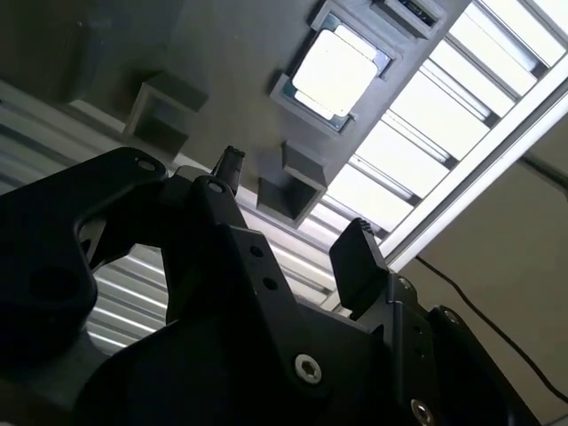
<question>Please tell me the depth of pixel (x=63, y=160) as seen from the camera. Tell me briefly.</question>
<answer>Pixel (x=63, y=160) lies at roughly 26.1 centimetres from the camera.</answer>
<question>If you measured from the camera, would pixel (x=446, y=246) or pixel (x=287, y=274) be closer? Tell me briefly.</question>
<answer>Depth-wise, of pixel (x=446, y=246) and pixel (x=287, y=274), the nearer is pixel (x=287, y=274).</answer>
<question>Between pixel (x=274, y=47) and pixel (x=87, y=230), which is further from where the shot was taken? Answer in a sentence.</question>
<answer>Comparing pixel (x=274, y=47) and pixel (x=87, y=230), the more distant object is pixel (x=274, y=47).</answer>
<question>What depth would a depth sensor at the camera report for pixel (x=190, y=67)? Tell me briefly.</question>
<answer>The distance from the camera to pixel (x=190, y=67) is 22.4 centimetres.</answer>
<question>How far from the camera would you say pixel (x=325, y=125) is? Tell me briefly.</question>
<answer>By my estimate, pixel (x=325, y=125) is 23.3 centimetres from the camera.</answer>
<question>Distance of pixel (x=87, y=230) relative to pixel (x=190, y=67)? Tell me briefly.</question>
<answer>The estimated distance from pixel (x=87, y=230) to pixel (x=190, y=67) is 17.8 centimetres.</answer>
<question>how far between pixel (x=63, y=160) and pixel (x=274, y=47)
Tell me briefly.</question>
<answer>From pixel (x=63, y=160) to pixel (x=274, y=47) it is 17.7 centimetres.</answer>
